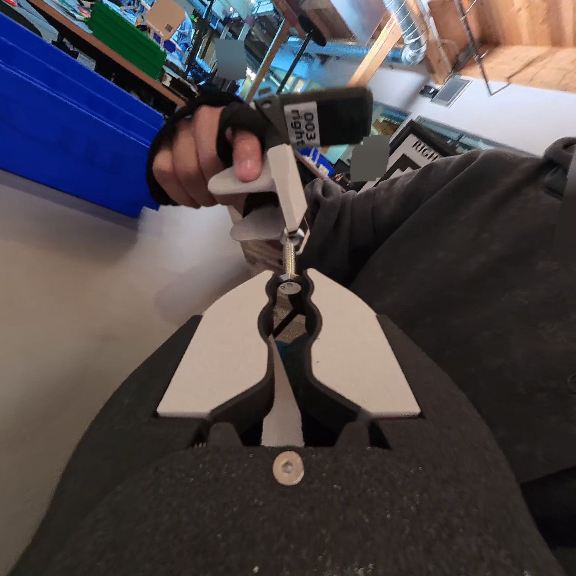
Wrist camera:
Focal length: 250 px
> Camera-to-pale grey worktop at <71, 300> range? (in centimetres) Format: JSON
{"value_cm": 22.2}
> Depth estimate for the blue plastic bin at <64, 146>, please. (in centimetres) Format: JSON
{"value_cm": 28.0}
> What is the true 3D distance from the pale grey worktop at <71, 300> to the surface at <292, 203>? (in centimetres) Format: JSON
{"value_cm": 21.1}
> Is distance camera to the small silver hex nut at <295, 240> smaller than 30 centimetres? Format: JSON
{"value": true}
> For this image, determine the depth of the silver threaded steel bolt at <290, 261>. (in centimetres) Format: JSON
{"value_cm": 14.3}
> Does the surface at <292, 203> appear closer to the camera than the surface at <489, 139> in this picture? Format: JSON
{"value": true}
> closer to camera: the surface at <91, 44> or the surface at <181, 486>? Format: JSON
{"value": "surface at <181, 486>"}
